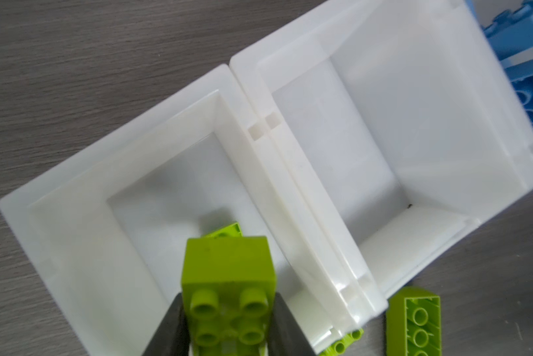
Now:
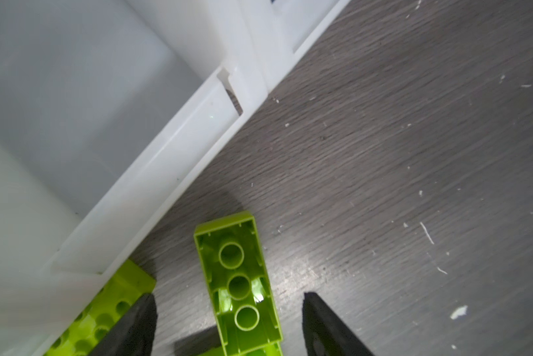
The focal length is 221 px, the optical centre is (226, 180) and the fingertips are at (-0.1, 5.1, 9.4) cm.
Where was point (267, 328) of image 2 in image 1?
out of view
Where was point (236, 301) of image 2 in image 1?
[417, 347]
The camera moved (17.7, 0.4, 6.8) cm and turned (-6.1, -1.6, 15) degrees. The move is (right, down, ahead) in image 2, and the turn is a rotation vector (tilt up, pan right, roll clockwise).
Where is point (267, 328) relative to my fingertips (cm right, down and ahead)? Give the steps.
Same point in image 1: out of view, so can't triangulate
Depth ≈ 11.8 cm
Right of the camera ≈ 2.2 cm
Down from the camera ≈ 7.4 cm
From the fingertips = (right, down, depth) - fingertips = (2.2, 7.4, 11.8) - (-0.1, 5.1, 9.4) = (2.3, 2.3, 2.4) cm
Would the fingertips close on that exact spot? no
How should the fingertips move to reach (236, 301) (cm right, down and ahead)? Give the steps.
Same point in image 1: (417, 347)
Lens distortion: small
Corrected for the turn = (417, 347) rotated by (6.1, 1.6, -15) degrees = (449, 264)
Shift in x = 449 - 236 = 213 px
Pixels from centre = 449 - 226 = 223 px
Depth = (focal length × move right - pixels from centre × move ahead) / shift = (221 × 17.7 - 223 × 6.8) / 213 = (3911.7 - 1516.4) / 213 = 2395.3 / 213 = 11.2 cm
Right of the camera ≈ 0.5 cm
Down from the camera ≈ 5.7 cm
From the fingertips = (right, down, depth) - fingertips = (0.5, 5.7, 11.2) - (-0.1, 5.1, 9.4) = (0.6, 0.6, 1.8) cm
Would the fingertips close on that exact spot? maybe
